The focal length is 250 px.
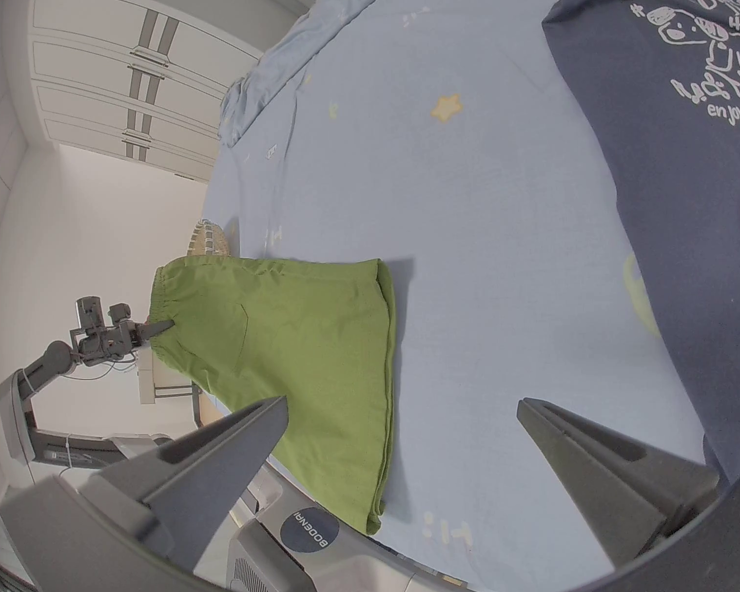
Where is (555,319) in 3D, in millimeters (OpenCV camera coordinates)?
(116, 16, 134)

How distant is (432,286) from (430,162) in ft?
0.39

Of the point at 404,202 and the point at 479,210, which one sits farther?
the point at 404,202

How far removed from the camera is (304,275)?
321 millimetres

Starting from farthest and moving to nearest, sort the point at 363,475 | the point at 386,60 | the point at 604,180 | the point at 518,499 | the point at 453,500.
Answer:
the point at 386,60
the point at 363,475
the point at 453,500
the point at 518,499
the point at 604,180

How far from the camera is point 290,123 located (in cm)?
46.9

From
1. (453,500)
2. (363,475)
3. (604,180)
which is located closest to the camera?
(604,180)

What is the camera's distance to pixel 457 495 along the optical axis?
16.5 cm

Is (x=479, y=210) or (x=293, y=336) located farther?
(x=293, y=336)

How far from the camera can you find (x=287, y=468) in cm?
29.2

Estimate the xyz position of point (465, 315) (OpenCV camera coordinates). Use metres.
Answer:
(0.070, 0.015, 0.178)

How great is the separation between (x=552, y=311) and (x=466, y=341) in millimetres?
64

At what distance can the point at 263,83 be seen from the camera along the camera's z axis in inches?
24.83

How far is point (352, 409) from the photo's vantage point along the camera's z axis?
0.818ft

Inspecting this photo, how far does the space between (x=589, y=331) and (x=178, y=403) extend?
13.225 ft

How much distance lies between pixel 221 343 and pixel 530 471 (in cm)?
46.3

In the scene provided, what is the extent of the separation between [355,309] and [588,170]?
9.11 inches

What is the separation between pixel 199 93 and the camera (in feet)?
3.47

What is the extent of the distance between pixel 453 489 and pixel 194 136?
225.4 cm

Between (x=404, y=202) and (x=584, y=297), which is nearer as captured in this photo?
(x=584, y=297)

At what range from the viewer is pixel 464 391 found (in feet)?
0.57

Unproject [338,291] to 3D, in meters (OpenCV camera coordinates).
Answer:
(-0.035, -0.005, 0.277)

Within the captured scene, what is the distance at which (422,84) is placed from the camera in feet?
0.74
